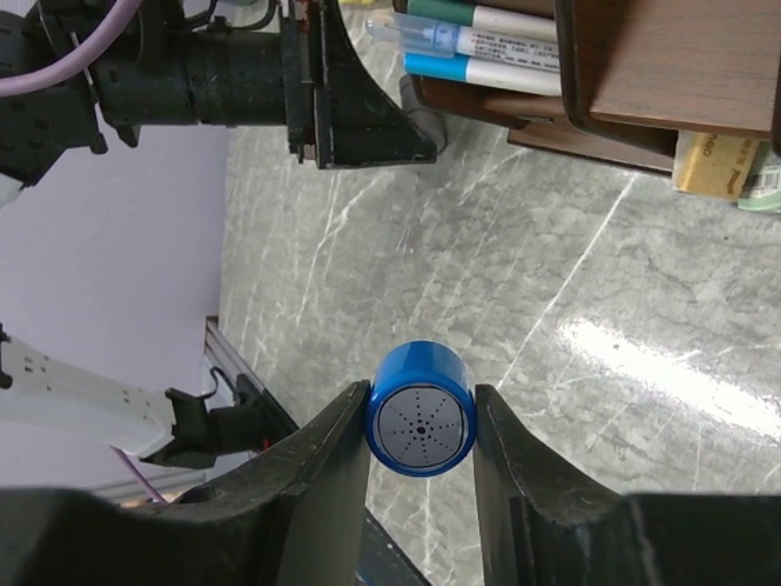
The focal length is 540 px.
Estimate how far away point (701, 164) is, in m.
0.20
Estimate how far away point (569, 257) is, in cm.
31.6
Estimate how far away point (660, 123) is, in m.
0.18
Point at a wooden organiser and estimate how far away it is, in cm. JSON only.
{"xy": [769, 69], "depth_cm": 14.9}
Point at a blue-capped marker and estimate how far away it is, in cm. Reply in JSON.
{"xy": [418, 441], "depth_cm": 10.0}
